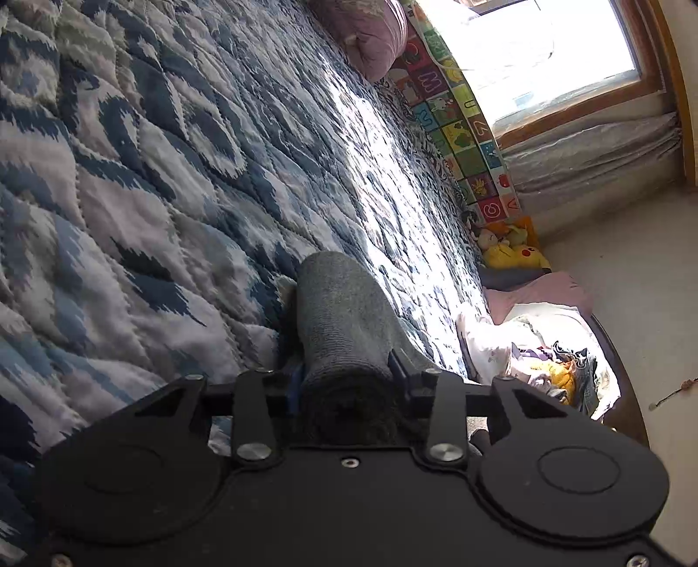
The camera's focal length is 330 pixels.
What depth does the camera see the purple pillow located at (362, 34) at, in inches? 35.4 inches
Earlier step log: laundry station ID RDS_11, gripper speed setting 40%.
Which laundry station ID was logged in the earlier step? The logged laundry station ID was RDS_11.
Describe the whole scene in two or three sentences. A black gripper is at a piece of grey fabric on a quilted cover patterned in blue and white, seen at a tilted angle. Bright daylight falls across the cover, with a colourful picture panel and soft toys along its far side. A pile of mixed clothes sits further back near a plain pale wall.
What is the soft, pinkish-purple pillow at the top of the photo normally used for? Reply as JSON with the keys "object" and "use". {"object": "pillow", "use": "supporting the head while resting or sleeping"}
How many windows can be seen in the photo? There is one window in view.
